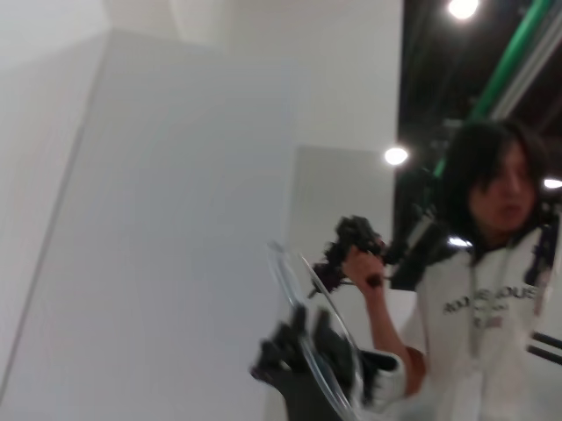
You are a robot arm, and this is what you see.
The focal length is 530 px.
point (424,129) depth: 183.5 in
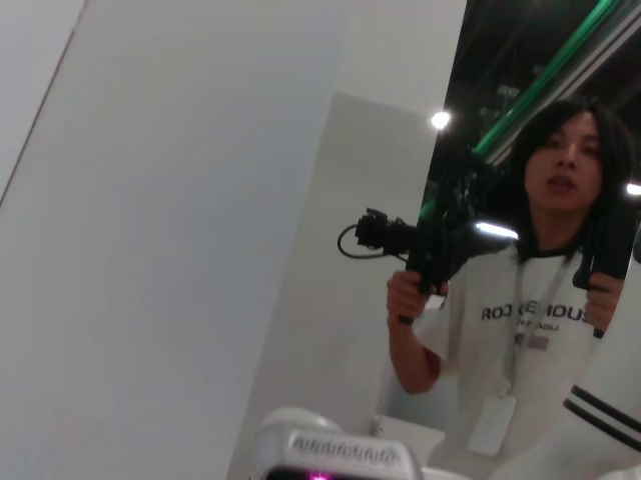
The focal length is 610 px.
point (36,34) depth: 31.0 in
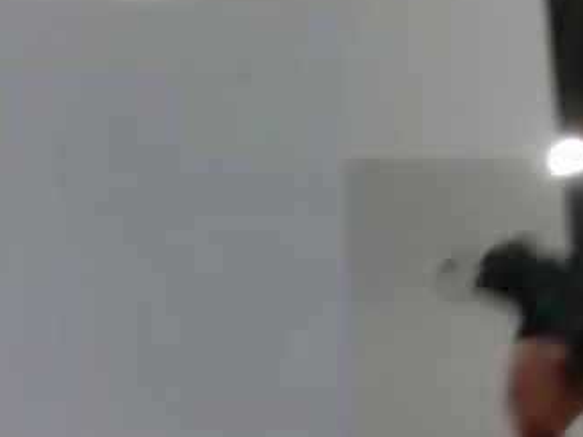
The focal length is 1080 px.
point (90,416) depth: 36.9 in
